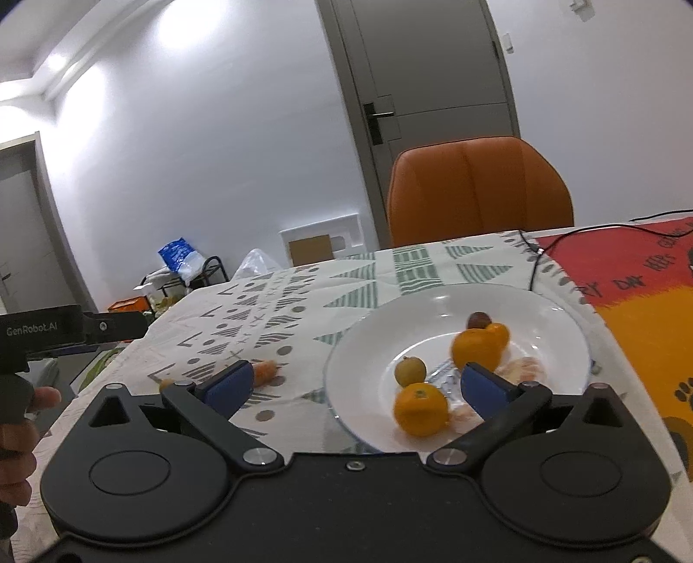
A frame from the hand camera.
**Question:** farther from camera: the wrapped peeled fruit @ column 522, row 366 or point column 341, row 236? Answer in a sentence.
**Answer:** The farther one is point column 341, row 236.

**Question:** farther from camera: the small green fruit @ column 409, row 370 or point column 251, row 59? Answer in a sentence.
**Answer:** The farther one is point column 251, row 59.

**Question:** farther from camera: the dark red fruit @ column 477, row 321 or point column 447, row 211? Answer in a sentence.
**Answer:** The farther one is point column 447, row 211.

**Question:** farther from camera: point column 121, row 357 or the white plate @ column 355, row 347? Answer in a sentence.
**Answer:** The farther one is point column 121, row 357.

